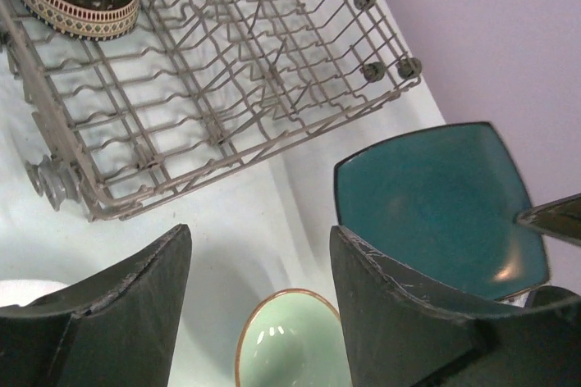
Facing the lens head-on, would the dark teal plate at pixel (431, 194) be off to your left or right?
left
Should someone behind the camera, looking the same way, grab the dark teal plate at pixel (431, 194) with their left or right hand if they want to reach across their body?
left
